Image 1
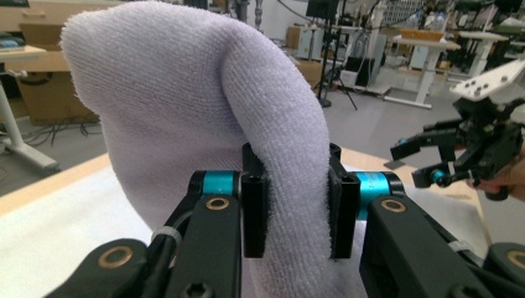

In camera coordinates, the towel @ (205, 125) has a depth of 0.092 m.
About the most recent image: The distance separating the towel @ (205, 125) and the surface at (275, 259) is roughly 0.049 m.
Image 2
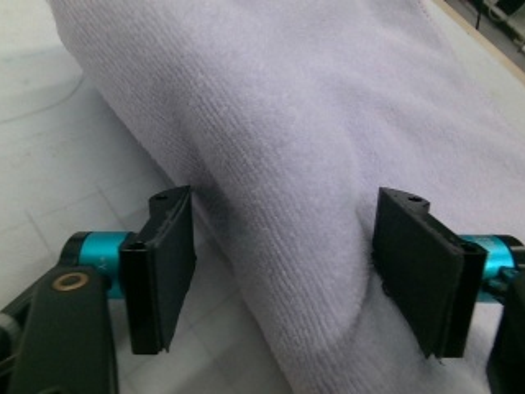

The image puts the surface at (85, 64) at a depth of 0.088 m.
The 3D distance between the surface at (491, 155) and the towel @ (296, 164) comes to 0.150 m.
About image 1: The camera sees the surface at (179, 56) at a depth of 0.083 m.
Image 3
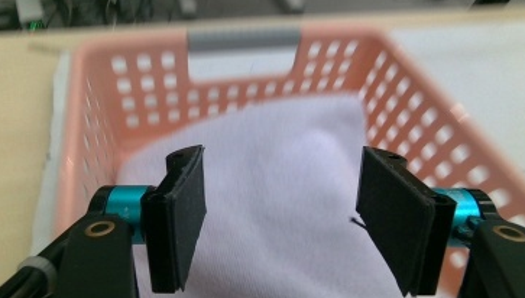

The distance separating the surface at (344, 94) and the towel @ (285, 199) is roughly 0.106 m.
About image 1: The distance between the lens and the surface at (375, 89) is 3.150 m.
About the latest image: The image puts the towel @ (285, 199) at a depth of 0.211 m.
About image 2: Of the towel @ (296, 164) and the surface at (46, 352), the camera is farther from the towel @ (296, 164).
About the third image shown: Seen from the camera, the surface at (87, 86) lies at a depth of 0.175 m.
